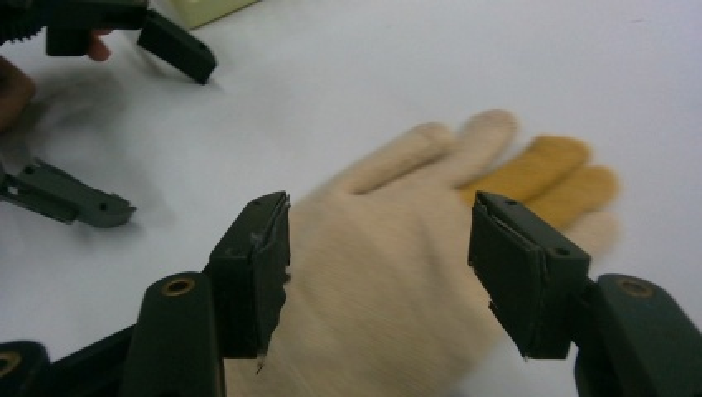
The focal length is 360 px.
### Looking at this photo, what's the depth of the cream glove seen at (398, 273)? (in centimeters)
It's about 13.9 cm away.

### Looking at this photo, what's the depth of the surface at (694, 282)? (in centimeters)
It's about 13.5 cm away.

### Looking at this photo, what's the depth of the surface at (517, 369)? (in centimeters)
It's about 12.3 cm away.

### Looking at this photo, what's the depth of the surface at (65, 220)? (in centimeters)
It's about 14.4 cm away.

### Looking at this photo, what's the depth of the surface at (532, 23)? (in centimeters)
It's about 22.1 cm away.

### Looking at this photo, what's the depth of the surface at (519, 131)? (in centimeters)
It's about 17.9 cm away.

